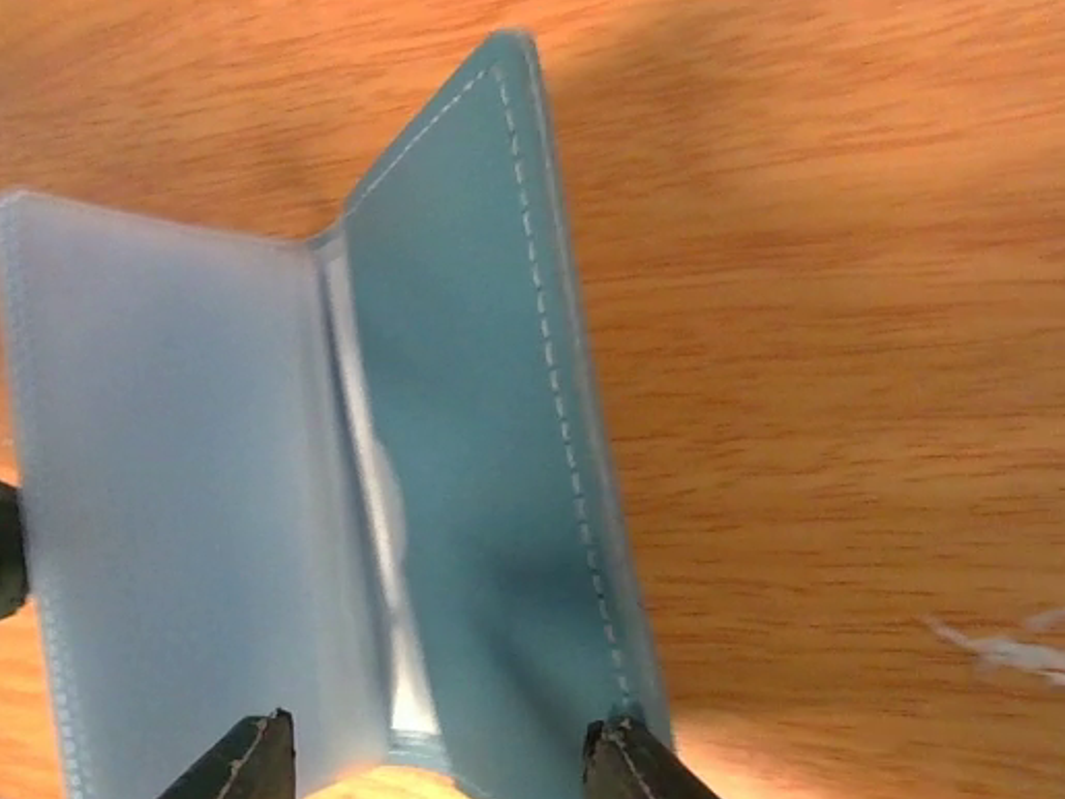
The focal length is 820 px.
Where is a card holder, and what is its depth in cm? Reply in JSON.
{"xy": [321, 489], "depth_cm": 15.1}
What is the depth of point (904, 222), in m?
0.12
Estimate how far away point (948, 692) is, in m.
0.12
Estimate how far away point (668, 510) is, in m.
0.13
